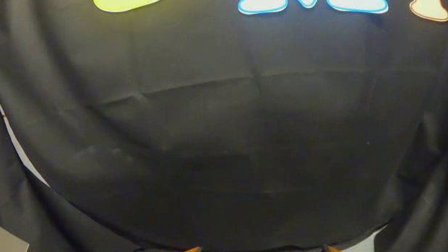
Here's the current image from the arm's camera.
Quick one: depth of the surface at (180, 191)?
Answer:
Around 744 mm.
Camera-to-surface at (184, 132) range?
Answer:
Around 650 mm.
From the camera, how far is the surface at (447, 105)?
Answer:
Around 510 mm.
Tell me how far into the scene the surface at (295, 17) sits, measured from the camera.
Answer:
Around 476 mm.
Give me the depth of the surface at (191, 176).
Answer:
Around 712 mm.
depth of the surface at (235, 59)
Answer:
Around 550 mm.
